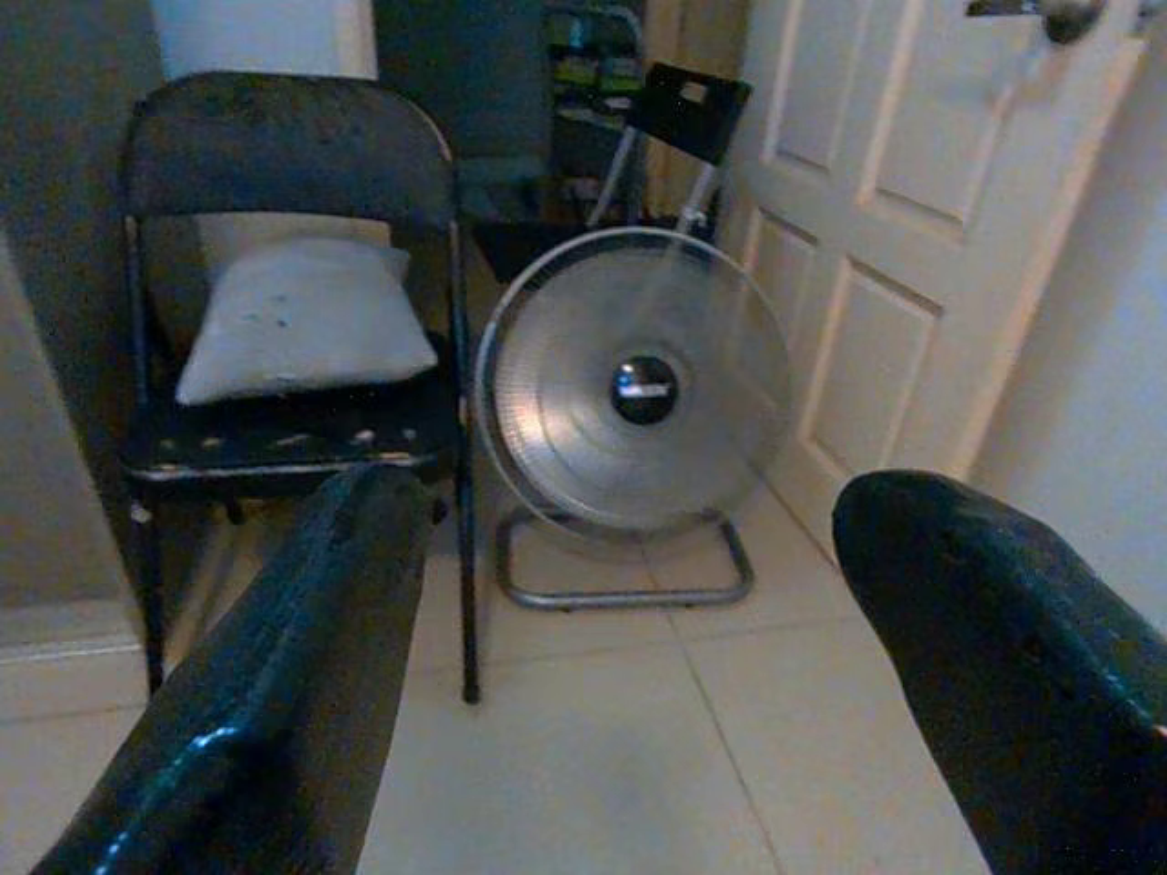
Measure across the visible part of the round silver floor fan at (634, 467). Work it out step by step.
Physical size ≈ 53.5 cm
Opposite edges: (629, 228), (637, 605)
Size in the image = √((637 − 629)² + (605 − 228)²) = 377 px
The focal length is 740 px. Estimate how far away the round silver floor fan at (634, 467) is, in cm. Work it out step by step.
Distance = focal length × physical size ÷ size in the image = 740 × 53.5 ÷ 377 = 105.0 cm
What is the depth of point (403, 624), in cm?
8.6
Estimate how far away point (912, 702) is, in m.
0.089
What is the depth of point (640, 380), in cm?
96.0
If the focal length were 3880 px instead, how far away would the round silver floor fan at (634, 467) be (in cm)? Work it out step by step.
Distance = focal length × physical size ÷ size in the image = 3880 × 53.5 ÷ 377 = 550.6 cm
